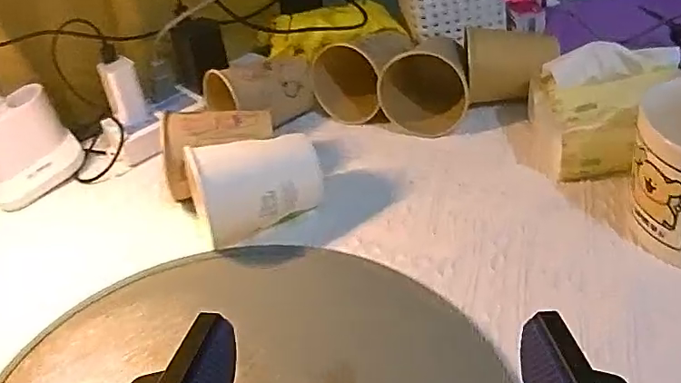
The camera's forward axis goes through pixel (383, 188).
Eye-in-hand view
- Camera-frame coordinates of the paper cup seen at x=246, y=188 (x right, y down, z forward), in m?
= (-0.081, 0.010, 0.345)
